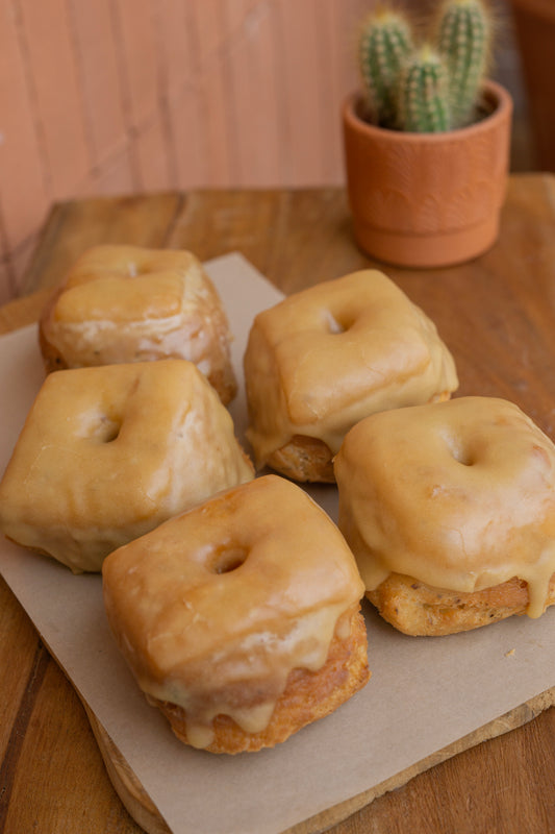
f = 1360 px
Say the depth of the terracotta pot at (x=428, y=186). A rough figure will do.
~694 millimetres
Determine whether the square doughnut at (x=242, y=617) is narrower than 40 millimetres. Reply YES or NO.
NO
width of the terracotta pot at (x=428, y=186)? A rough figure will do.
~89 millimetres
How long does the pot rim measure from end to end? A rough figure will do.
~85 millimetres
